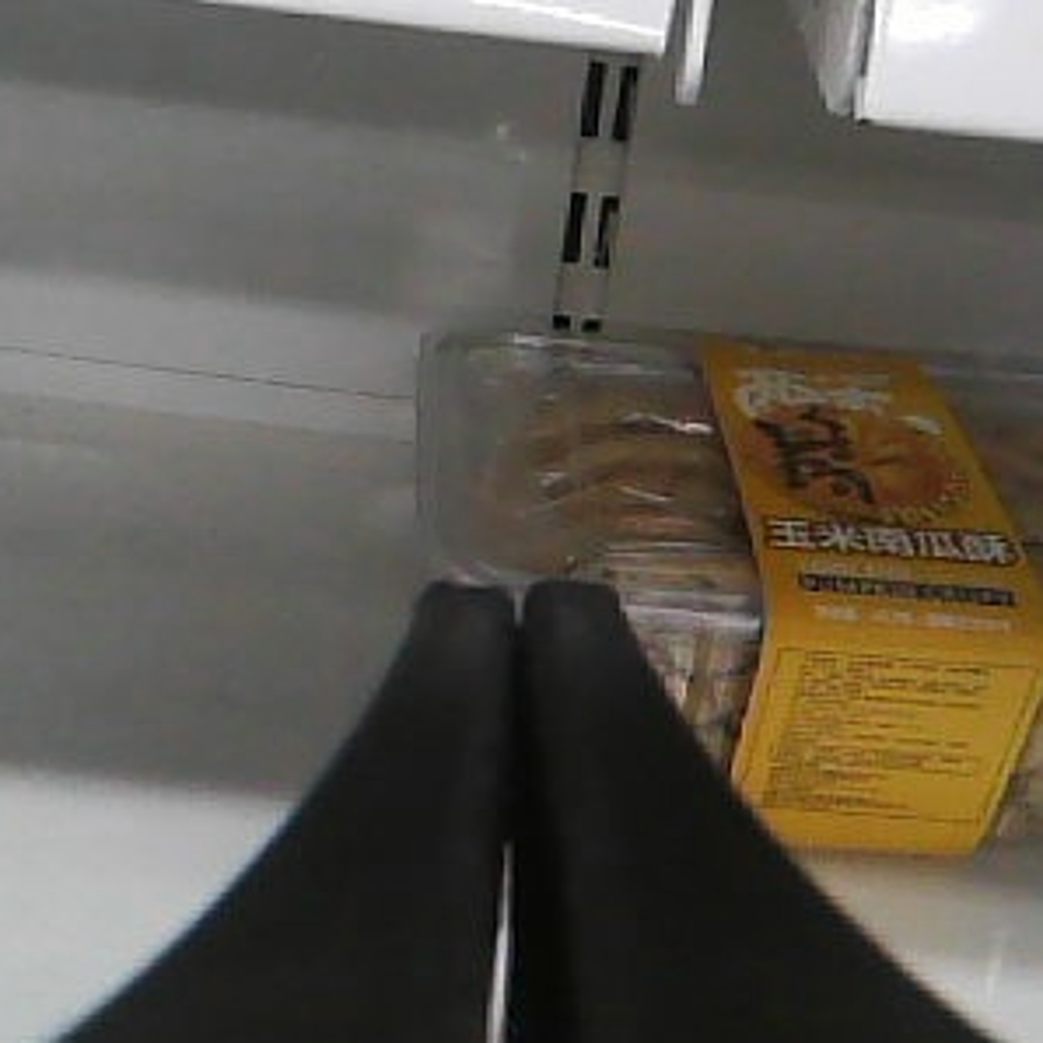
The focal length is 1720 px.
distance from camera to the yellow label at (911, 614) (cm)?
42.5 centimetres

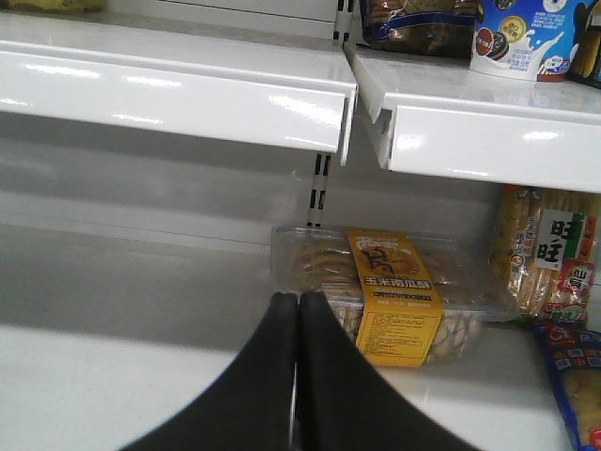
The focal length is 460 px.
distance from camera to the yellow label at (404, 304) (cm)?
42.4 centimetres

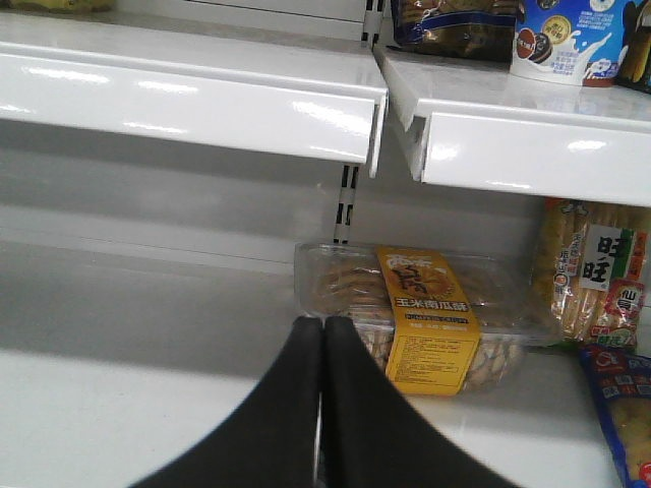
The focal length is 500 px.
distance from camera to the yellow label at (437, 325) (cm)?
42.5 centimetres

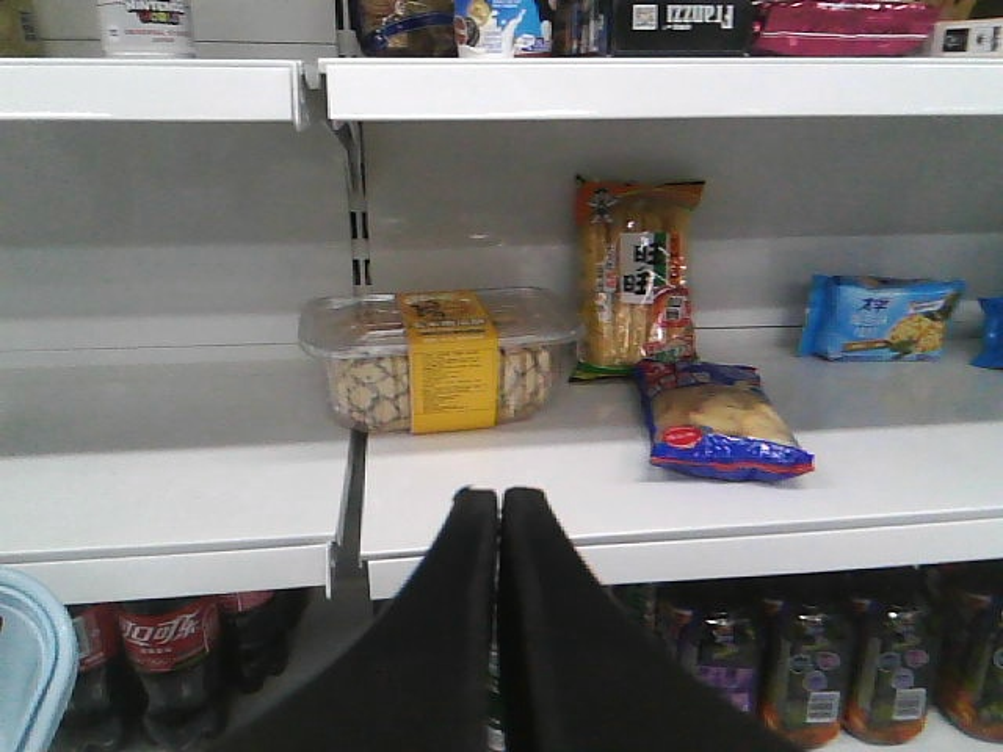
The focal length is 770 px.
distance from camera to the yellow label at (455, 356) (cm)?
62.2 centimetres

